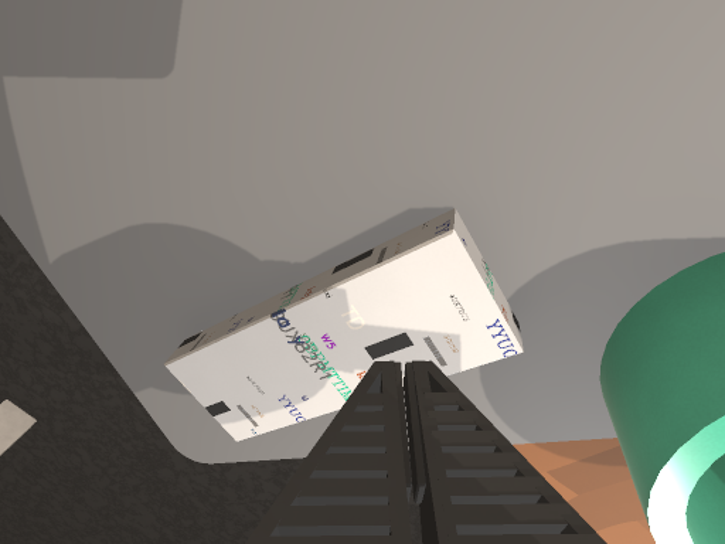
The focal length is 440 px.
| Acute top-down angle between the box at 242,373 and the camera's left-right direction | 33 degrees |
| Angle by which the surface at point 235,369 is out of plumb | 90 degrees |
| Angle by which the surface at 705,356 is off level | 90 degrees |
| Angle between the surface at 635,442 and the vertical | 0 degrees |
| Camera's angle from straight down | 32 degrees |
